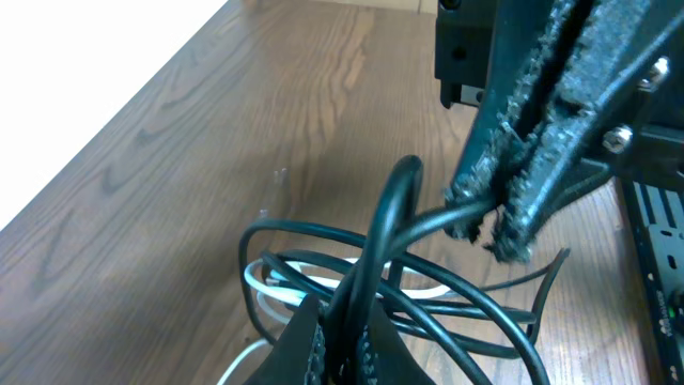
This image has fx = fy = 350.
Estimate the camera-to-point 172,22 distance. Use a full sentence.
From the lens, point 172,22 is about 63 cm away.

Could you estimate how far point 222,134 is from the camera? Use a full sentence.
Point 222,134 appears at a camera distance of 52 cm.

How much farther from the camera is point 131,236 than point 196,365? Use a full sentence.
Point 131,236 is more remote from the camera than point 196,365 by 9 cm.

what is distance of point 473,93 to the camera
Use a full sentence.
Along the camera's viewing axis, point 473,93 is 15 cm out.

